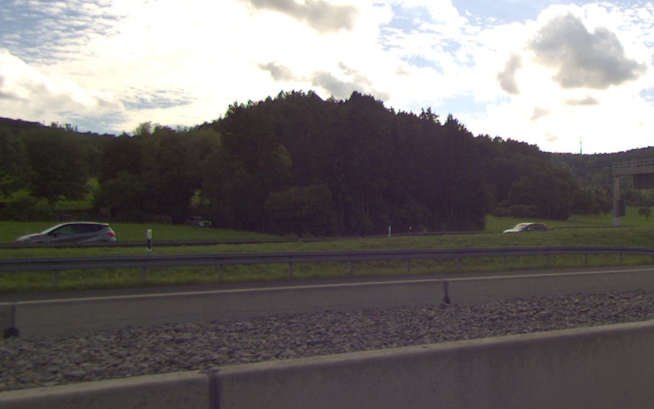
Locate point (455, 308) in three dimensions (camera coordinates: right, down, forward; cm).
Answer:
(110, 85, 513)

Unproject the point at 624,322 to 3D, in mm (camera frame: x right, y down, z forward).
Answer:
(2245, 859, 4378)

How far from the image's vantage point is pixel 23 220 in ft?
211

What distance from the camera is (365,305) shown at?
553 cm

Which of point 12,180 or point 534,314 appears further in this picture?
point 12,180

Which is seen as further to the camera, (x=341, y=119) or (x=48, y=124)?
(x=48, y=124)

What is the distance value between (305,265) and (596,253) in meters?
14.2

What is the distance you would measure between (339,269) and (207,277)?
3923 mm

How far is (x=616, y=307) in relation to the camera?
5176 millimetres

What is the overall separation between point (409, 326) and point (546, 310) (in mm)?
1368

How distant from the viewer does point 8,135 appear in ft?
264

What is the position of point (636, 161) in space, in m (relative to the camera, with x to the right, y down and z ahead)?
(38.38, -5.15, 71.68)

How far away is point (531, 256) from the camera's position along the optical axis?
84.7 feet

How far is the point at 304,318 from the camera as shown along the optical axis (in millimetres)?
4844

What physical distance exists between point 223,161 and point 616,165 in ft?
164

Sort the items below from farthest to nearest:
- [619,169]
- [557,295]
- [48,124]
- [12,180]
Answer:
[48,124]
[12,180]
[619,169]
[557,295]

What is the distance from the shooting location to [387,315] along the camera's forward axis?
487 centimetres

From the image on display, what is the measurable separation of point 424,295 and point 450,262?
15.5 m

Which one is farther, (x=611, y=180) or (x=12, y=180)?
(x=12, y=180)

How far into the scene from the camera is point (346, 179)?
7622 cm

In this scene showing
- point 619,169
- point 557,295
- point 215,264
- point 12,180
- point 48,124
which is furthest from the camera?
point 48,124

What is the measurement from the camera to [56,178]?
84873mm

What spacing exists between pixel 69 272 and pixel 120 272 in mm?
1358
